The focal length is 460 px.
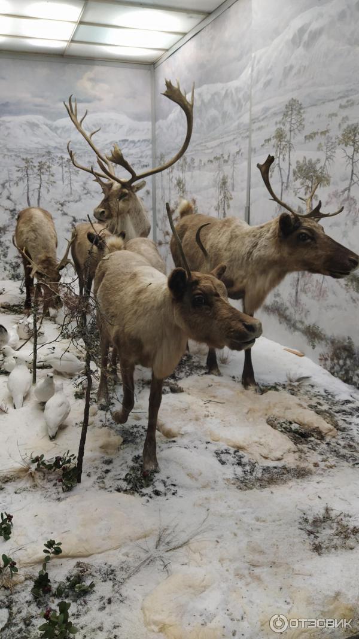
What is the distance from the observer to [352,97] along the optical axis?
13.0 ft

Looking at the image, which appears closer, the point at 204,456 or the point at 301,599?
the point at 301,599

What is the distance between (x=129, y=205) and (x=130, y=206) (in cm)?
2

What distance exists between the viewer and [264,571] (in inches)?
86.7

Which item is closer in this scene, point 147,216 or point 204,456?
point 204,456

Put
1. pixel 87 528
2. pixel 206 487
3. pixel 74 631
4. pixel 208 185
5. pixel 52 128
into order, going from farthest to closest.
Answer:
pixel 52 128 > pixel 208 185 > pixel 206 487 > pixel 87 528 > pixel 74 631

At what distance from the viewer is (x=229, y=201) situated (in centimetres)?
605

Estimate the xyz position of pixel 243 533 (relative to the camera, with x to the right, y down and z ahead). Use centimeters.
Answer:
(34, 116, 247)

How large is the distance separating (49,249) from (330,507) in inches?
188

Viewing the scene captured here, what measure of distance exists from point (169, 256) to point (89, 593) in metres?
6.49

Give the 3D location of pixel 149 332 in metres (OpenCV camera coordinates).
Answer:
(-0.19, 0.08, 2.86)

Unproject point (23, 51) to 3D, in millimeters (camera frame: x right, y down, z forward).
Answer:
(-2562, -4402, 7504)

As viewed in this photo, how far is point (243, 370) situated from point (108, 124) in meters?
5.83

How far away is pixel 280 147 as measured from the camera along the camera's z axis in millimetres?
4906

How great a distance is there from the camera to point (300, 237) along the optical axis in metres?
3.77

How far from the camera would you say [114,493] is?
274 cm

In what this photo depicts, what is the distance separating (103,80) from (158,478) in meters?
7.35

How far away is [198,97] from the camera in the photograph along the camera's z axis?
6625 mm

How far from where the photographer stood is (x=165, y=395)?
4.16 metres

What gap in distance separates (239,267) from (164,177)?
14.0 ft

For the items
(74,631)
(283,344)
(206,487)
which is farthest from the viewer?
(283,344)

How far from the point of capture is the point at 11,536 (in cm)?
237

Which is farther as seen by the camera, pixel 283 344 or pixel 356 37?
pixel 283 344
